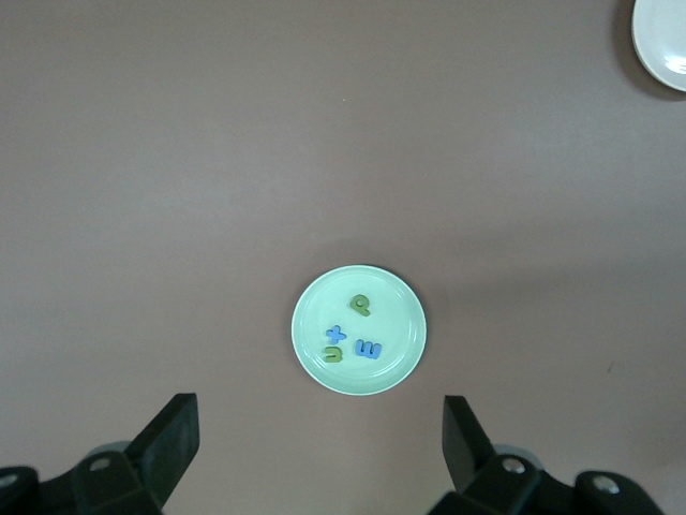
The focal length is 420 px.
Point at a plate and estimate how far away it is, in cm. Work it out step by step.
Location: (358, 329)
Edge pixels: (292, 330), (426, 330)
Span in pixels = 426 − 292 = 134 px
Actual span ≈ 19.9 cm
Depth = focal length × actual span / span in pixels = 420 × 19.9 / 134 = 62.4 cm
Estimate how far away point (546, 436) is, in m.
0.652
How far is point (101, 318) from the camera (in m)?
0.655
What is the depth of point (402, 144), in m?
0.601
